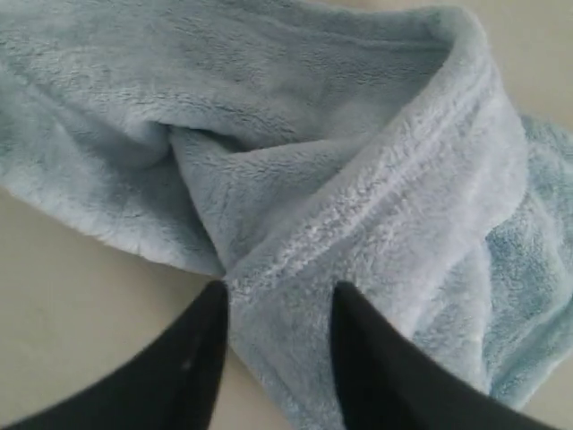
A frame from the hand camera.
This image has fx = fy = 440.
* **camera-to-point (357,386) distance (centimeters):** 10.4
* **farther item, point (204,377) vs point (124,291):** point (124,291)
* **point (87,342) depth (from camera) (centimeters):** 22.7
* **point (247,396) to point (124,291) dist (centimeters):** 8.4
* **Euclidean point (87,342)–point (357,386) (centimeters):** 17.3
